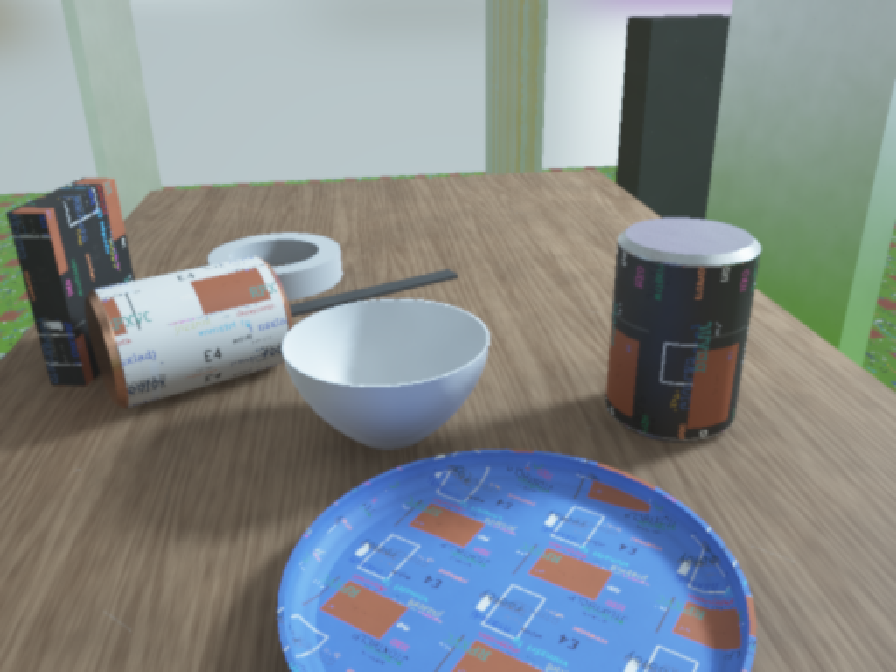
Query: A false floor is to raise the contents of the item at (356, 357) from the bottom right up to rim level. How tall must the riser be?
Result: about 5.5 cm
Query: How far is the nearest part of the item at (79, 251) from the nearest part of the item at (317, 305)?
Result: about 9.3 cm
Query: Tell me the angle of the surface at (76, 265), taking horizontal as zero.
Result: about 90 deg
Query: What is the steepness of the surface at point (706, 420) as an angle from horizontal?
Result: about 90 deg
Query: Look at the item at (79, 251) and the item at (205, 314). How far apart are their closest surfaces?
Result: about 0.8 cm
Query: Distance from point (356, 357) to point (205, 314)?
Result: about 9.3 cm
